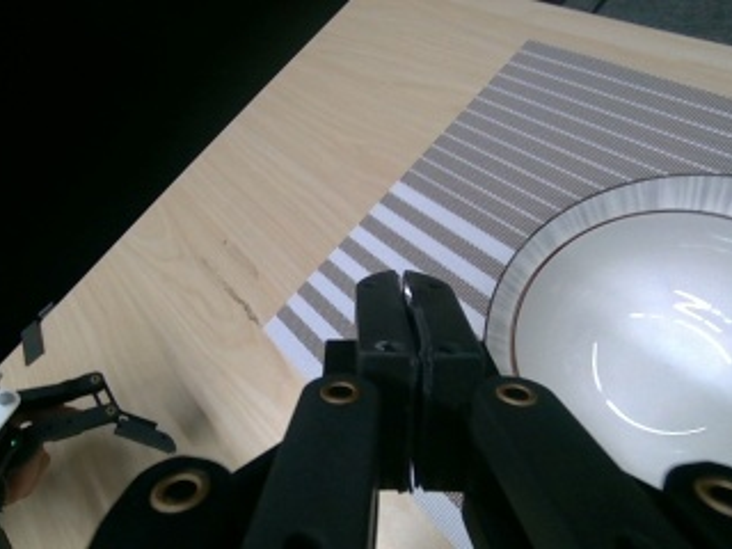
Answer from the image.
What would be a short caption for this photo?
Robot gripper beside a white bowl on a striped placemat
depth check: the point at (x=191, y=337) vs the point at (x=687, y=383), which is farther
The point at (x=191, y=337).
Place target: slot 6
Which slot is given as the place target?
The place target is slot 6.
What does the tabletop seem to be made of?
It seems to be made of light-colored wood or a wood-look laminate.
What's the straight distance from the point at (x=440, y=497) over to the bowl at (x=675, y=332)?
0.144 m.
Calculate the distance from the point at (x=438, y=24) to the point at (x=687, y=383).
0.350 m.
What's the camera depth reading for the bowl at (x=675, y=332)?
0.235 m.
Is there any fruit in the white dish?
No, it's empty.
